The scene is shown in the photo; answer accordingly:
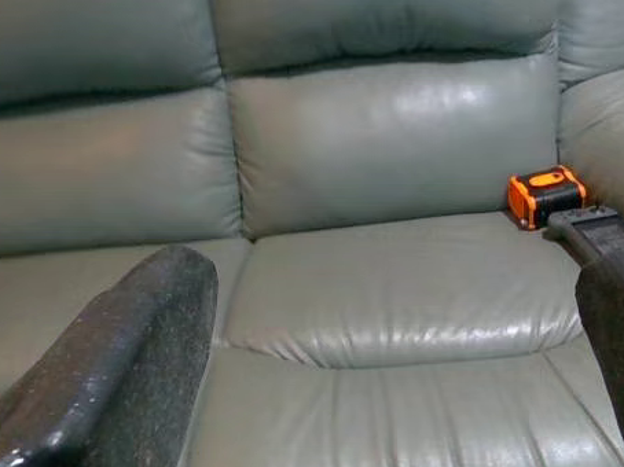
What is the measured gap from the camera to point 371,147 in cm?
91.3

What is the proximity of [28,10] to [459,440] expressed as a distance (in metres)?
0.898

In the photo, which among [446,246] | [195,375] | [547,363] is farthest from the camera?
[446,246]

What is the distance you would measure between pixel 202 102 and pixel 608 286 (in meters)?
0.947

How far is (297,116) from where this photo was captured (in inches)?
36.70

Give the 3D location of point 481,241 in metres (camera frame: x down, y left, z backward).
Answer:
(0.012, -0.264, -0.843)

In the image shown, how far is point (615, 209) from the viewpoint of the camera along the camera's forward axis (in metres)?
0.779

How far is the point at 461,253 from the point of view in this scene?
0.822m

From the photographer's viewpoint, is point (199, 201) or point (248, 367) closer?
point (248, 367)

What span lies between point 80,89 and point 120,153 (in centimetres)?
13.3

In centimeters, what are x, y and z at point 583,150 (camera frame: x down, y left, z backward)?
(-13.4, -43.8, -86.3)

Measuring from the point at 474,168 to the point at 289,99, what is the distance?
33.1cm

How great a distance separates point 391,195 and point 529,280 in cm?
28.0

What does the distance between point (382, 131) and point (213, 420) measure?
0.527 meters

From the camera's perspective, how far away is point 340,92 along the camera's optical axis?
3.059 feet

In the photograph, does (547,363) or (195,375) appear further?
(547,363)

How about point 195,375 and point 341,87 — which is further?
point 341,87

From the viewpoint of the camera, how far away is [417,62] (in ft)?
3.065

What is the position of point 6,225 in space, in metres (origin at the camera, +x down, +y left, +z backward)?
(-0.013, 0.520, -0.988)

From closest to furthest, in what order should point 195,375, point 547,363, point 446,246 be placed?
point 195,375
point 547,363
point 446,246

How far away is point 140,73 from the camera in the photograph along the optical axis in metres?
0.957

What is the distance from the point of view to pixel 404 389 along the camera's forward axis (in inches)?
24.27

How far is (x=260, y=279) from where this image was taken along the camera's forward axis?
84.5cm
